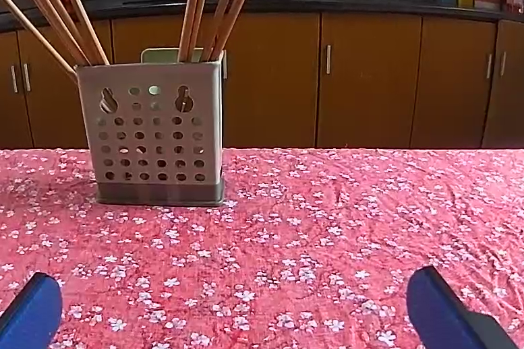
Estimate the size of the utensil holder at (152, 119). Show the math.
Real span ≈ 15.5 cm
Edge pixels: (148, 51), (150, 204)
Span in the image = √((150 - 148)² + (204 - 51)²) = 153 px
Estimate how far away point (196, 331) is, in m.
0.257
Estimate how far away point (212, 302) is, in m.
0.284
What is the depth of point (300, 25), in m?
1.446
